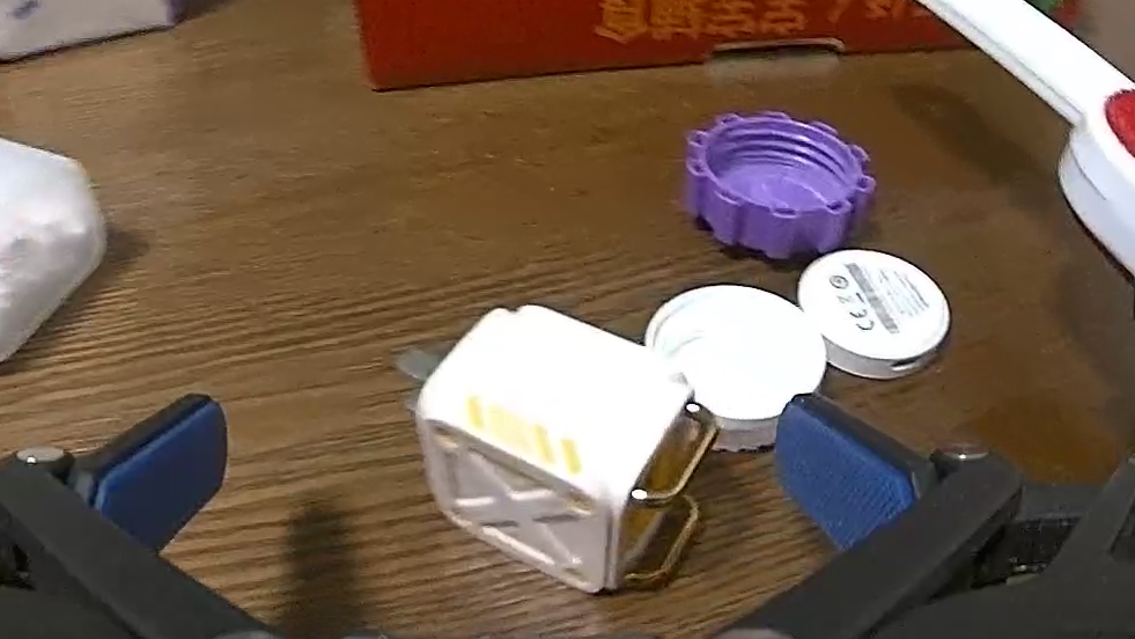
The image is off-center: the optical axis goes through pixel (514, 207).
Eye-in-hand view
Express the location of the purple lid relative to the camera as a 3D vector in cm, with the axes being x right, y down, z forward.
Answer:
[9.2, 0.1, 24.2]
